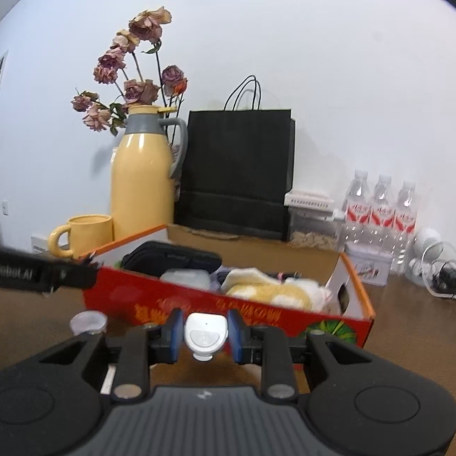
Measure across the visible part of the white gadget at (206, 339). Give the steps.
Real span ≈ 2.3 cm
Edge pixels: (206, 313), (206, 361)
Span in the image = 361 - 313 = 48 px
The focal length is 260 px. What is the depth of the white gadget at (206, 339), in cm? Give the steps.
Distance from the camera = focal length * real span / span in the image = 260 * 2.3 / 48 = 12.5 cm
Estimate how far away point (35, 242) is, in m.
1.15
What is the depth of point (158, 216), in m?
0.52
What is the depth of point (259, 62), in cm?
54.9
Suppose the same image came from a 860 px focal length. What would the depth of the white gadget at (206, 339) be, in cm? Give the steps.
Distance from the camera = focal length * real span / span in the image = 860 * 2.3 / 48 = 41.2 cm
